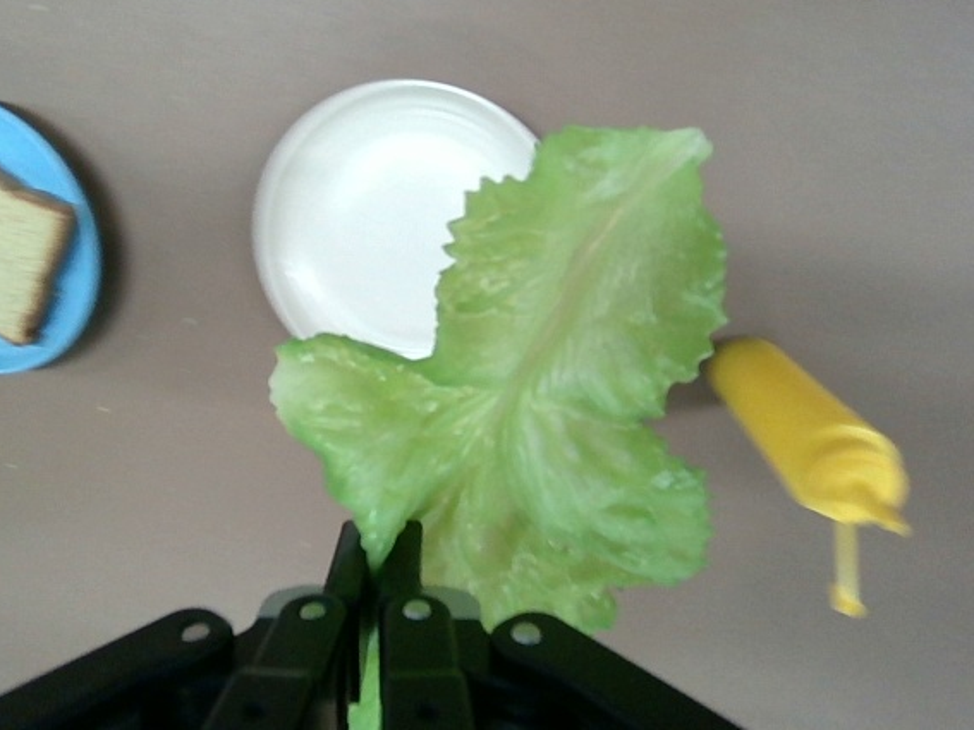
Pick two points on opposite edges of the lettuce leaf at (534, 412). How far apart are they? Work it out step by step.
Real span ≈ 9.7 cm
Opposite edges: (357, 530), (724, 287)
Span in pixels = √((724 − 357)² + (530 − 287)²) = 440 px
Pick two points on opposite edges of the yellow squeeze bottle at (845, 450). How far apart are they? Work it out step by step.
Real span ≈ 4.8 cm
Opposite edges: (784, 484), (881, 431)
Span in pixels = √((881 − 784)² + (484 − 431)²) = 111 px
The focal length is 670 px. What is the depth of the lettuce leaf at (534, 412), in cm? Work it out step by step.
Distance = focal length × real span ÷ span in pixels = 670 × 9.7 ÷ 440 = 14.8 cm
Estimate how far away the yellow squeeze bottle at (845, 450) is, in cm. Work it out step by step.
Distance = focal length × real span ÷ span in pixels = 670 × 4.8 ÷ 111 = 29.0 cm
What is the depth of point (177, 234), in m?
0.460
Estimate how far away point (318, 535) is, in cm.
52.5
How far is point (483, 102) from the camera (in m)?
0.384
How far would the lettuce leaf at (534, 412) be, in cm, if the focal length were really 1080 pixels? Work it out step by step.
Distance = focal length × real span ÷ span in pixels = 1080 × 9.7 ÷ 440 = 23.8 cm
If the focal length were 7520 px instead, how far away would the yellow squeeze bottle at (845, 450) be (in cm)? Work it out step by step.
Distance = focal length × real span ÷ span in pixels = 7520 × 4.8 ÷ 111 = 325.2 cm
